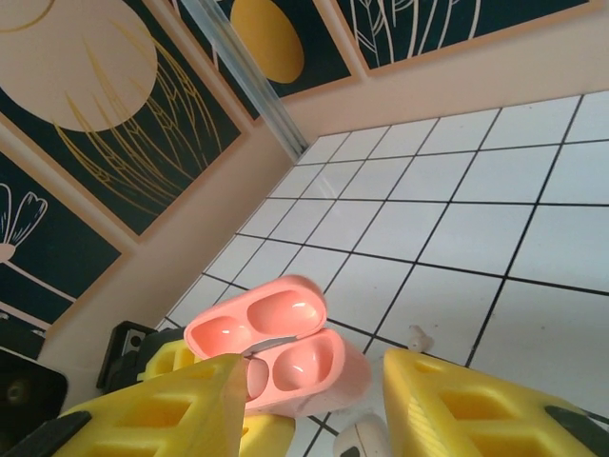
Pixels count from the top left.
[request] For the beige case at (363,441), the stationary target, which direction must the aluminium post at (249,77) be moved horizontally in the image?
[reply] Right
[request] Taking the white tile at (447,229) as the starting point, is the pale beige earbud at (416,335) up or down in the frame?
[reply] Down
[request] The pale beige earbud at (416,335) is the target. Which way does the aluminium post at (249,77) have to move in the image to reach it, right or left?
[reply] Right
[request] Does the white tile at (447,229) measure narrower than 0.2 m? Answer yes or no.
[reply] Yes
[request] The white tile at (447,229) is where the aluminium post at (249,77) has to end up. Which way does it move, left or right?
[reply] Right
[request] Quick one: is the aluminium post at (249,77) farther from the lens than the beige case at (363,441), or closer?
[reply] Farther
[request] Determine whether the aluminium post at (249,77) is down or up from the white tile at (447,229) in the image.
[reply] Up
